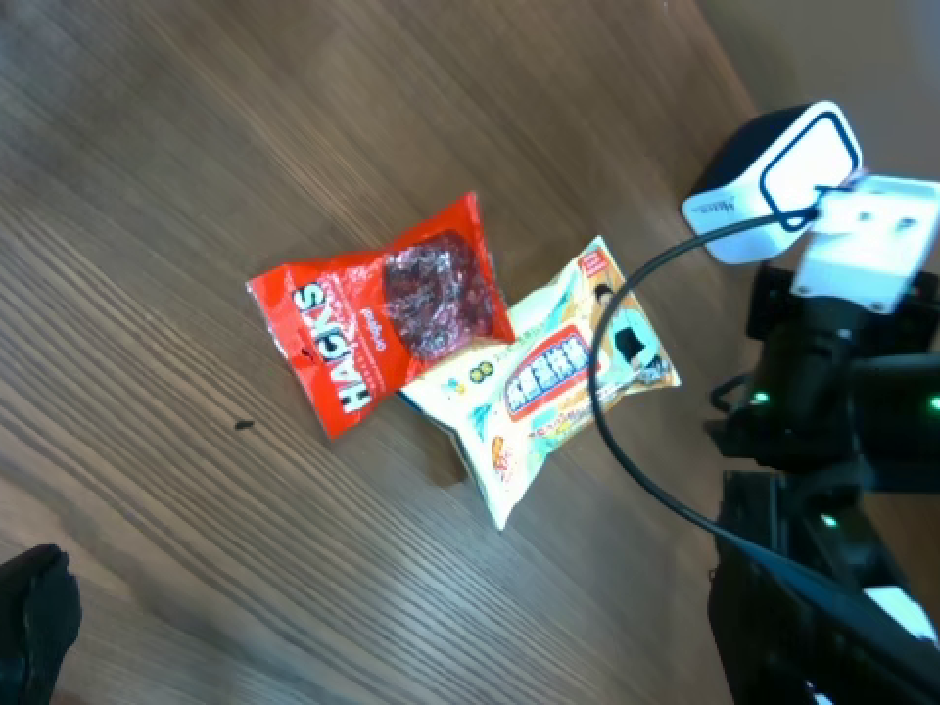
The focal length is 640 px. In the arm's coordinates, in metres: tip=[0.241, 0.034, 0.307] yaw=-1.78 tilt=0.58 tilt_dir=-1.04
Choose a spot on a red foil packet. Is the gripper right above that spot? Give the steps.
Red foil packet: at (375, 312)
Spot straight below the gripper: (160, 369)
Error right in the picture ≈ 0.127 m
Error up in the picture ≈ 0.036 m
Picture right, in the arm's axes = (cos(yaw), sin(yaw)) = (cos(-1.78), sin(-1.78)) = (-0.208, -0.978)
Picture up, in the arm's axes = (-sin(yaw), cos(yaw)) = (0.978, -0.208)
Move = error right * picture right + error up * picture up = 0.127 * (-0.208, -0.978) + 0.036 * (0.978, -0.208) = (0.009, -0.132) m
Target = tip + move = (0.241, 0.034) + (0.009, -0.132) = (0.250, -0.098) m
Length of the move = sqrt(0.009^2 + (-0.132)^2) = 0.132 m
Lined up (within 0.02 m)? 0.132 >= 0.02, so no
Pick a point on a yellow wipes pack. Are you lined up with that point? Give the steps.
Yellow wipes pack: at (504, 394)
Spot straight below the gripper: (160, 369)
Error right in the picture ≈ 0.233 m
Error up in the picture ≈ -0.023 m
Picture right, in the arm's axes = (cos(yaw), sin(yaw)) = (cos(-1.78), sin(-1.78)) = (-0.208, -0.978)
Picture up, in the arm's axes = (-sin(yaw), cos(yaw)) = (0.978, -0.208)
Move = error right * picture right + error up * picture up = 0.233 * (-0.208, -0.978) + (-0.023) * (0.978, -0.208) = (-0.071, -0.223) m
Target = tip + move = (0.241, 0.034) + (-0.071, -0.223) = (0.170, -0.189) m
Length of the move = sqrt((-0.071)^2 + (-0.223)^2) = 0.234 m
Lined up (within 0.02 m)? 0.234 >= 0.02, so no
